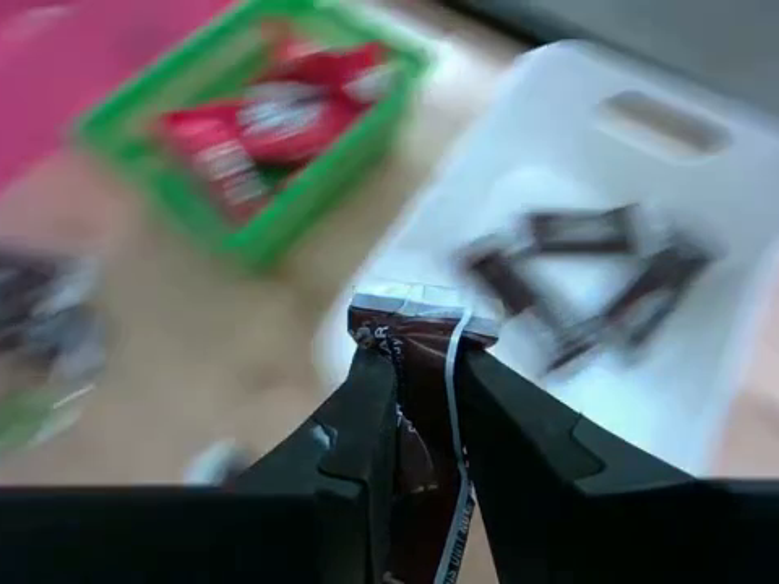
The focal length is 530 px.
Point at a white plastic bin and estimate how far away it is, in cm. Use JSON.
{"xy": [562, 151], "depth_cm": 29.0}
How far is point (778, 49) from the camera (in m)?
0.351
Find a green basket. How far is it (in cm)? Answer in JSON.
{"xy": [205, 72], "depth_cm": 29.1}
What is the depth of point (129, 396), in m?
0.253
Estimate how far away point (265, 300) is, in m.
0.276
